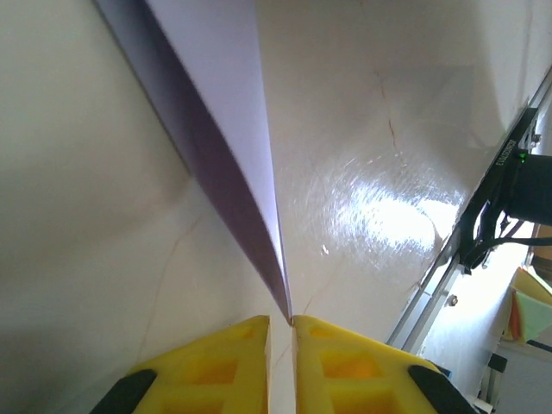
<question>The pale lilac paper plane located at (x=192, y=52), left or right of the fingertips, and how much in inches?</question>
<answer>0.7 left</answer>
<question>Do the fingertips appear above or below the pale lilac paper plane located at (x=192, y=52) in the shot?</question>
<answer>below</answer>
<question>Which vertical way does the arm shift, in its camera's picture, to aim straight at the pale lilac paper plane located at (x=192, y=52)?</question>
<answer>up</answer>
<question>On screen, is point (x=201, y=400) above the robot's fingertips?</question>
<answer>no</answer>
